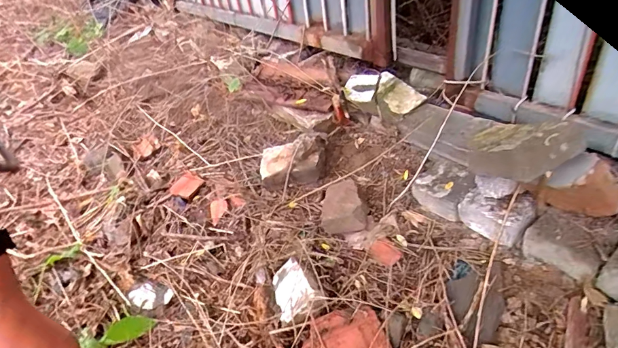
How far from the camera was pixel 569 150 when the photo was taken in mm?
566

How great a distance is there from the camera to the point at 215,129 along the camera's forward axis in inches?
48.06

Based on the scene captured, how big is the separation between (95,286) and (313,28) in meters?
0.977

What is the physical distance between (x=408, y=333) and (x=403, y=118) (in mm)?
491

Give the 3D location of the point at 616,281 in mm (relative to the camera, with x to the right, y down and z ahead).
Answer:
(457, 160, 568)

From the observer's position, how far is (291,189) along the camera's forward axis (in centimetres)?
101.4

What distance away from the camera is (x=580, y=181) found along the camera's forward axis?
583 mm

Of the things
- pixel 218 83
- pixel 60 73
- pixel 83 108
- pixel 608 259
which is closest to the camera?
pixel 608 259

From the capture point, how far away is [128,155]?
133.0 cm

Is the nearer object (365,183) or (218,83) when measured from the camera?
(365,183)

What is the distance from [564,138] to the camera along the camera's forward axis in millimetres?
558

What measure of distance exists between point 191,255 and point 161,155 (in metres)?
0.469

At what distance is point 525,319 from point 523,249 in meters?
0.117

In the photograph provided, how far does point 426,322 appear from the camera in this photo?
687 mm

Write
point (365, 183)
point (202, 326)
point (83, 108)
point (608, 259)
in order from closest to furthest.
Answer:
point (608, 259), point (202, 326), point (365, 183), point (83, 108)

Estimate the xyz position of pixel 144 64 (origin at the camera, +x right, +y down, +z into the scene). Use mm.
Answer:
(-802, -534, 1864)

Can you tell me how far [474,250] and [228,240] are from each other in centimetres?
57.5

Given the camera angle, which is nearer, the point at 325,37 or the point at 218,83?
the point at 325,37

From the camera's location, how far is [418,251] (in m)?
0.795

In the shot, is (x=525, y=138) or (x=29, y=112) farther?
(x=29, y=112)

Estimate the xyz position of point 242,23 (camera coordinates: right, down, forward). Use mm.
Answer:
(-294, -661, 1682)

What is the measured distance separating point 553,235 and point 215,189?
81.7 centimetres

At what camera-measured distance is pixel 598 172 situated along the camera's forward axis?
1.898 ft
